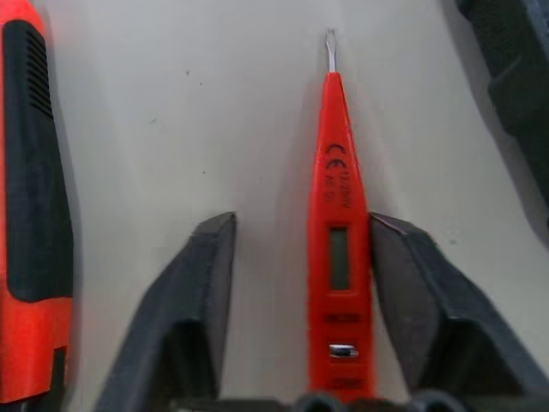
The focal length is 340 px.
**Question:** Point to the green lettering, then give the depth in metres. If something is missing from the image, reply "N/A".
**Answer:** N/A

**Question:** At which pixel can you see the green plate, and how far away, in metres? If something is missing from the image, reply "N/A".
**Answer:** N/A

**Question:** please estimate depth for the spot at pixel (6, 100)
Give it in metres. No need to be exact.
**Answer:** 0.10 metres

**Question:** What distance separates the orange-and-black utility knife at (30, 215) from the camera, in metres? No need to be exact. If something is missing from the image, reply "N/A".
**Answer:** 0.09 metres

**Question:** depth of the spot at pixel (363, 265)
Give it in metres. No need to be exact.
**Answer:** 0.09 metres

